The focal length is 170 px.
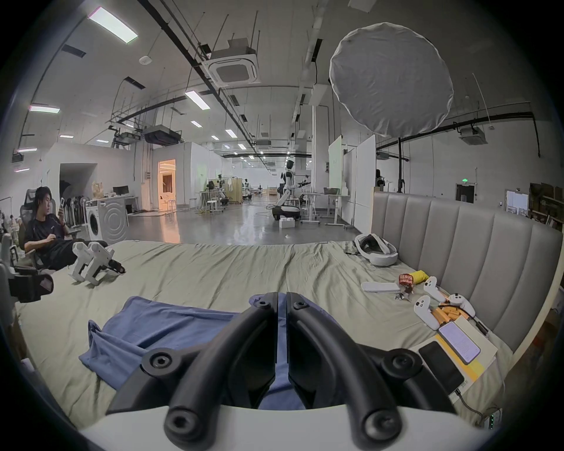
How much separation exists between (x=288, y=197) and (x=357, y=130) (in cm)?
449.2

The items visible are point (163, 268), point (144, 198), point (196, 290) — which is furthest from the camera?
point (144, 198)

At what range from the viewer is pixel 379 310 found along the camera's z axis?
41.7cm

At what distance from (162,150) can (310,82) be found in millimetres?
6488

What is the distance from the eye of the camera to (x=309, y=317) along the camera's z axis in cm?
7.4

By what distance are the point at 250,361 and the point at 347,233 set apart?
336.1 centimetres

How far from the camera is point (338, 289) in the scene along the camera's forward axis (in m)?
0.548

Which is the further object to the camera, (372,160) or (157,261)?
(372,160)

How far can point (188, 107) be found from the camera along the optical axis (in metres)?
4.856

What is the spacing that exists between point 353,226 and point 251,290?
11.279ft

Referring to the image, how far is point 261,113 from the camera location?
6075mm

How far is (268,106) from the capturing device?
5767 millimetres

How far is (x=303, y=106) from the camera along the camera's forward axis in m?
5.570

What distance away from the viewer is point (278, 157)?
6799mm

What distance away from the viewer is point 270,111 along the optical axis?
5.972 m

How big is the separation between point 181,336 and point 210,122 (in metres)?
7.937

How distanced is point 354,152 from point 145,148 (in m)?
7.820

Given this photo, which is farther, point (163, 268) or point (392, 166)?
point (392, 166)

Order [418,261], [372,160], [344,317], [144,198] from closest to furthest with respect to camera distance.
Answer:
[344,317] < [418,261] < [372,160] < [144,198]

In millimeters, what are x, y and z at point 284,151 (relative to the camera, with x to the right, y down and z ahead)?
(128, -3326, 7057)

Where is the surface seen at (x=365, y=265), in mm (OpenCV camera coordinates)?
(396, 186, 714)

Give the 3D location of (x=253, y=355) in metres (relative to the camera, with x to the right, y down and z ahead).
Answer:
(-0.014, 0.062, 0.064)

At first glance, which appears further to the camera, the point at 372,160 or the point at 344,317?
the point at 372,160
